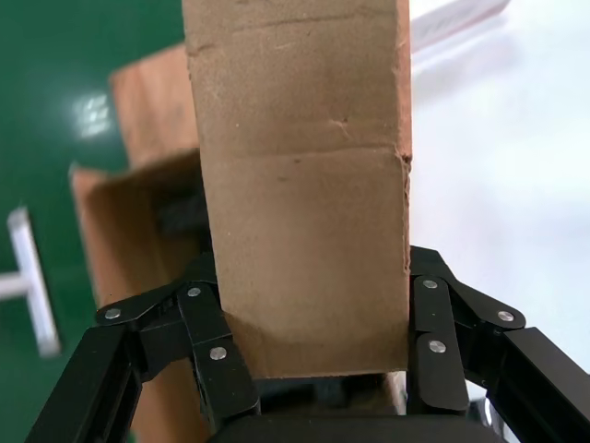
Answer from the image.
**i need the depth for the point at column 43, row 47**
The point at column 43, row 47 sits about 619mm away.

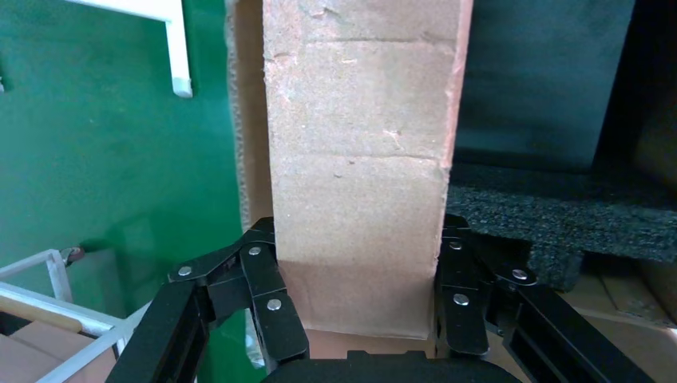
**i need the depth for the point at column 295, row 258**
The point at column 295, row 258 sits about 122mm away.

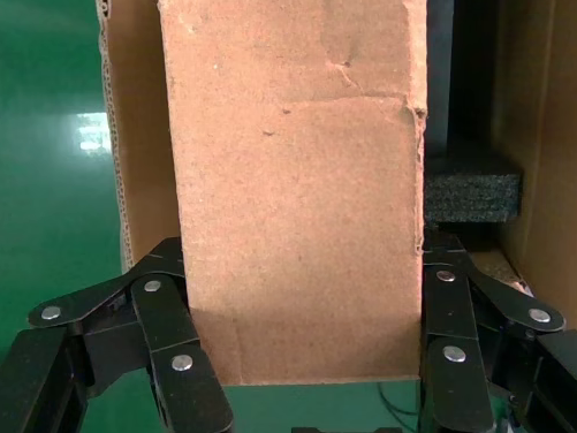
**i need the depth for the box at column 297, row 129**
The box at column 297, row 129 sits about 108mm away.

